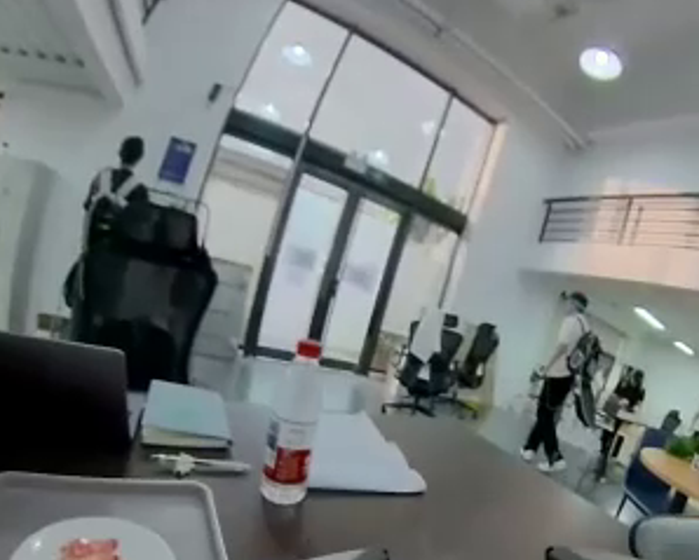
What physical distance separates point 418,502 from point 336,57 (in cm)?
490.8

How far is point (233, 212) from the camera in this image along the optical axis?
4042mm

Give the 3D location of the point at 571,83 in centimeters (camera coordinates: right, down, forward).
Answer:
(290.3, -306.4, 440.6)

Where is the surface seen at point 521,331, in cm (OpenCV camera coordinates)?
(260.9, 71.5, 497.8)

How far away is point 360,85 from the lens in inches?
174.64

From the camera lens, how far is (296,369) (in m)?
0.445

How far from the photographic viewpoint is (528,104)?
470.2 centimetres

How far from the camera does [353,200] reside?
4536 mm

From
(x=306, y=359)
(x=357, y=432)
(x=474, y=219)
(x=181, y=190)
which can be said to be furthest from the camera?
(x=474, y=219)

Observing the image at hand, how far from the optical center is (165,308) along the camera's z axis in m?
1.339

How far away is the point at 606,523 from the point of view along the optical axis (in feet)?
1.483

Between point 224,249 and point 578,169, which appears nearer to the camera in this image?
point 224,249

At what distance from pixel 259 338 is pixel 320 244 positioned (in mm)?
1288

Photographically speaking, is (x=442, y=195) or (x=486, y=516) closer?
(x=486, y=516)

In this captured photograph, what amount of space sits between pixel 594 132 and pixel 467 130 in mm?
2028

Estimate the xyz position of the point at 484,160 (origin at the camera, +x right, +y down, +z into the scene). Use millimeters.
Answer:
(1866, -1837, 5054)

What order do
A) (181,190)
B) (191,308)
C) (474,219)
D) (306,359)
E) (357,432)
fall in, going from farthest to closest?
(474,219)
(181,190)
(191,308)
(357,432)
(306,359)

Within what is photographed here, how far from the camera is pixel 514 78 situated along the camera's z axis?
14.117 ft

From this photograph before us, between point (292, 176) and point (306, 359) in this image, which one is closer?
point (306, 359)

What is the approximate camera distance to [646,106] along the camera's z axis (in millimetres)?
3774

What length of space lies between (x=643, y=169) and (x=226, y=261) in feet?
17.162

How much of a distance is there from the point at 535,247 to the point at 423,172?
6.662 ft

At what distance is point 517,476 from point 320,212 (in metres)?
4.029
